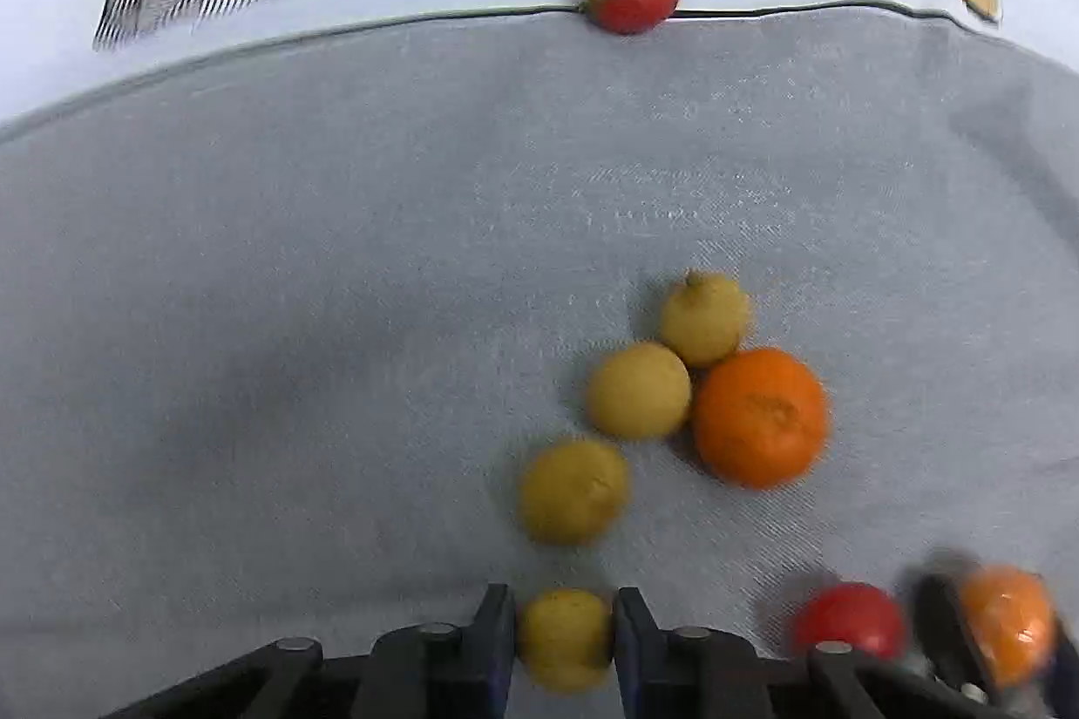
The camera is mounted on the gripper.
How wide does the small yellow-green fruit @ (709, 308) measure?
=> About 23 millimetres
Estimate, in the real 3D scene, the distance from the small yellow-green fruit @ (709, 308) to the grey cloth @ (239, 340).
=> About 129 millimetres
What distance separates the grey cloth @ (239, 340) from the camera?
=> About 165 millimetres
